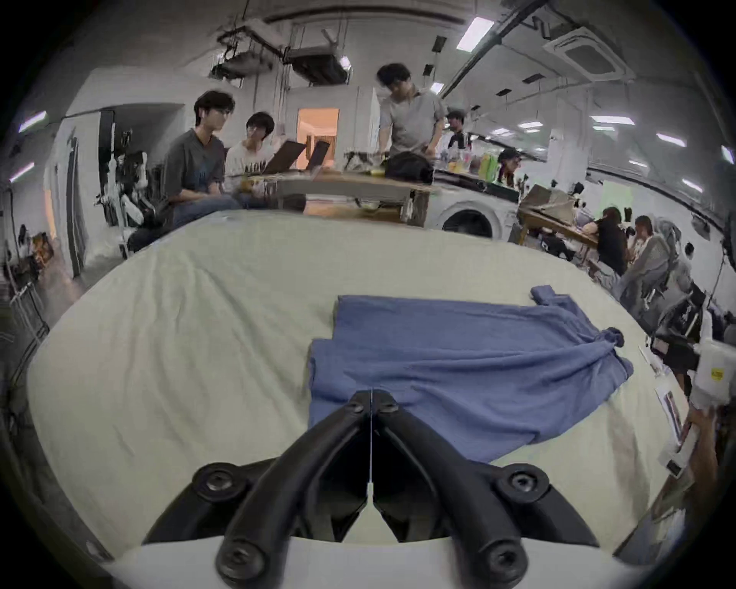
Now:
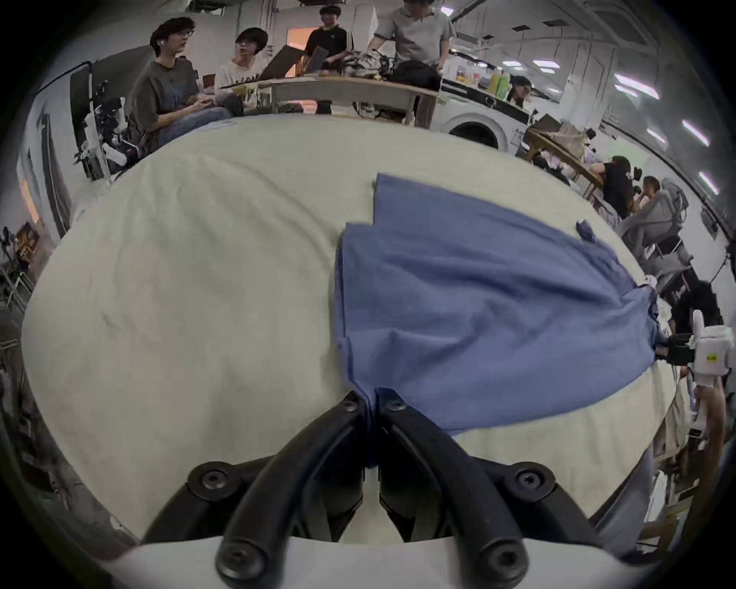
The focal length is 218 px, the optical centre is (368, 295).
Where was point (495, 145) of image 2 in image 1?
[487, 231]
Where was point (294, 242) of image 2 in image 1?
[272, 421]
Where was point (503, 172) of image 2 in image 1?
[493, 278]
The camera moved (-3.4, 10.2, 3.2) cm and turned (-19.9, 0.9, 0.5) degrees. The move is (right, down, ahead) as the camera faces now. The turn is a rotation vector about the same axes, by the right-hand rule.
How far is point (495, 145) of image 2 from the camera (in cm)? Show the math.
Same point in image 1: (487, 231)
Lens distortion: too large to triangulate
Depth by eye ≈ 96.8 cm
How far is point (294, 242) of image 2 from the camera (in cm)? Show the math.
Same point in image 1: (272, 421)
Lens distortion: too large to triangulate
Depth by eye ≈ 17.7 cm
